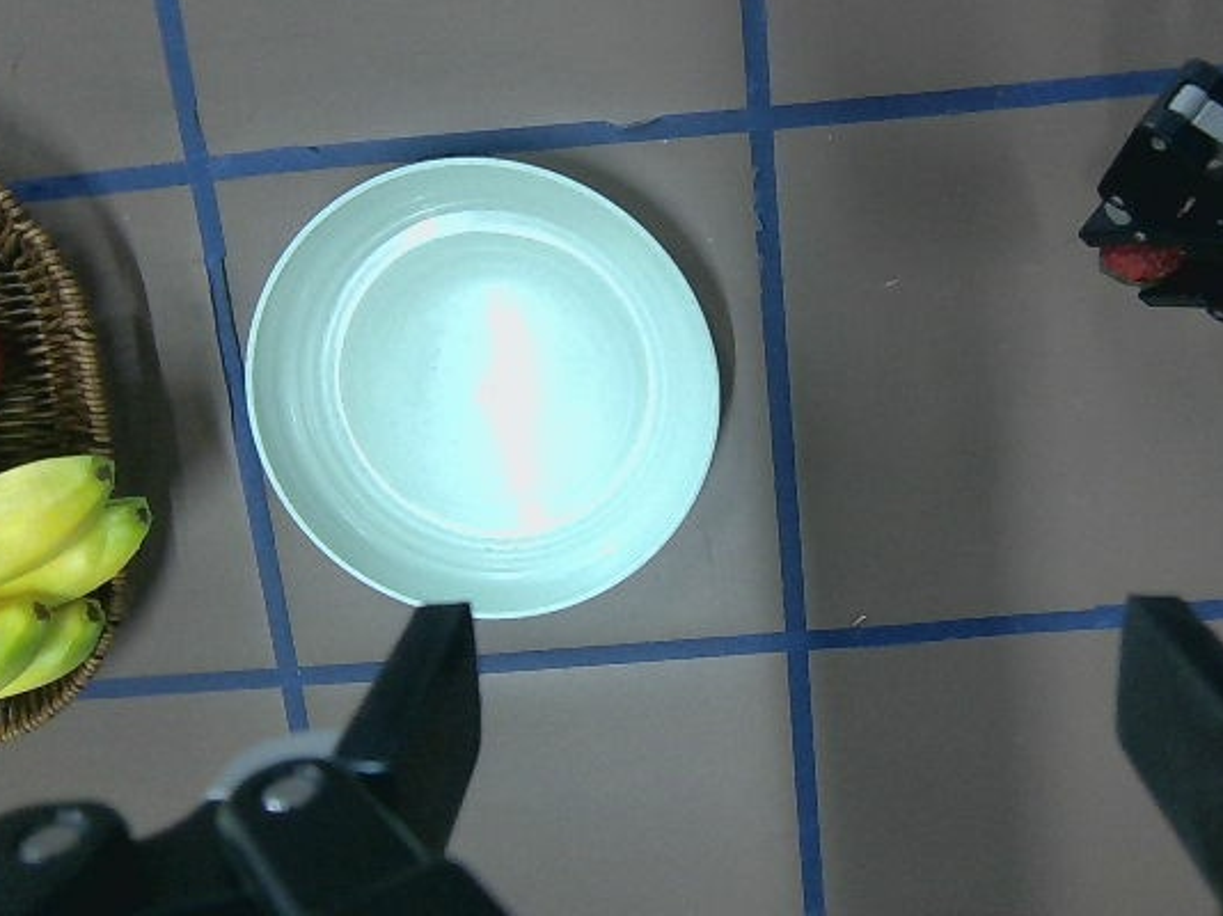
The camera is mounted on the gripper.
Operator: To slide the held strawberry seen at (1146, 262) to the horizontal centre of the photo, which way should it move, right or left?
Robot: left
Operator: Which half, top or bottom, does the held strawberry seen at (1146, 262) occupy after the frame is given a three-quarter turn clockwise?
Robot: top
